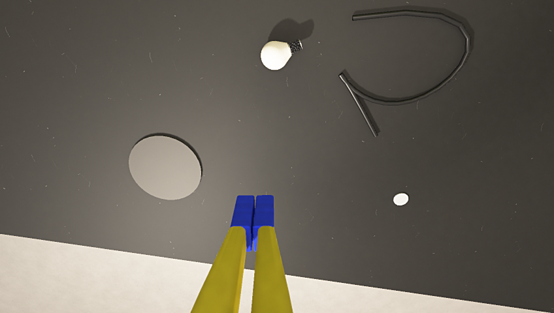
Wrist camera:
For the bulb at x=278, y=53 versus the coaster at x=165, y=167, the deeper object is the coaster.
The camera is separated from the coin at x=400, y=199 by 16.6 inches.
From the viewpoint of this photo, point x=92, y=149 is 15.8 inches away.
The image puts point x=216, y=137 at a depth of 15.3 inches.
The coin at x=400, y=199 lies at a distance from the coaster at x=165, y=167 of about 13.3 inches.
